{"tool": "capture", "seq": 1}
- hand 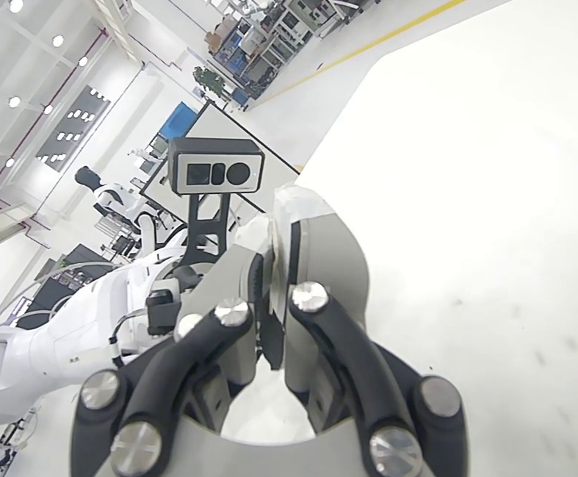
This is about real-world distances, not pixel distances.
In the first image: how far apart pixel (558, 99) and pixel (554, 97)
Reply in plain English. ~0.6 centimeters
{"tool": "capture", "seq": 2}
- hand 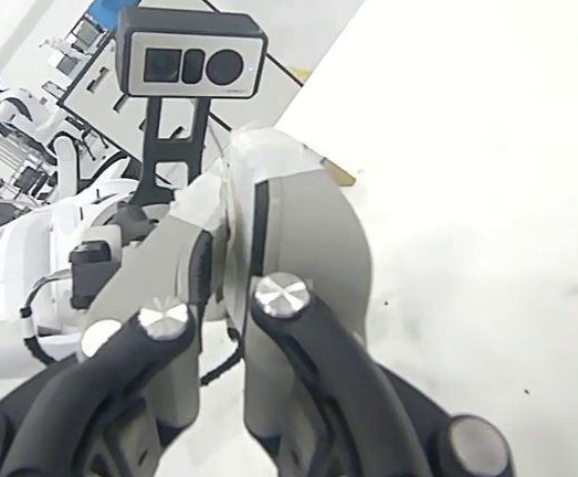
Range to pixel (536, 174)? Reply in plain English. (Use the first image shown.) 26.4 centimeters or so.
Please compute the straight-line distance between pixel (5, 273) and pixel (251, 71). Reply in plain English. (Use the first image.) Approximately 523.9 centimeters.
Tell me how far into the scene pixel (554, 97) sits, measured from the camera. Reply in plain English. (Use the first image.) Roughly 28.8 centimeters from the viewpoint.
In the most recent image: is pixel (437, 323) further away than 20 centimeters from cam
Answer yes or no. yes
